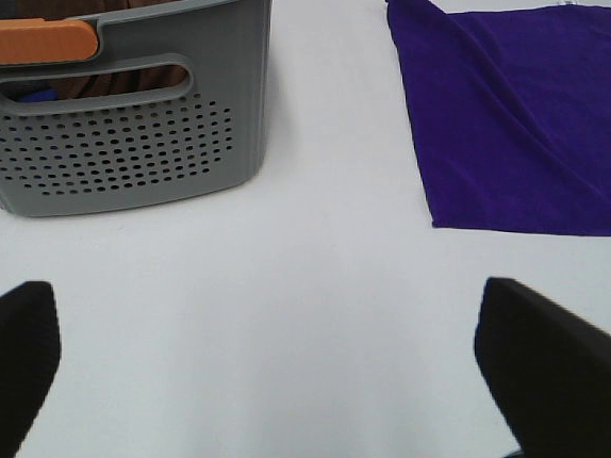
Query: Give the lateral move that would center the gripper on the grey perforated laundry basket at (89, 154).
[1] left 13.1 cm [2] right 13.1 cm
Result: 1
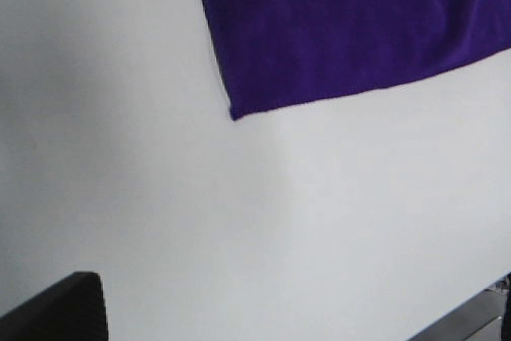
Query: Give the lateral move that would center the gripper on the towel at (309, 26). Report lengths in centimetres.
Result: right 0.5 cm
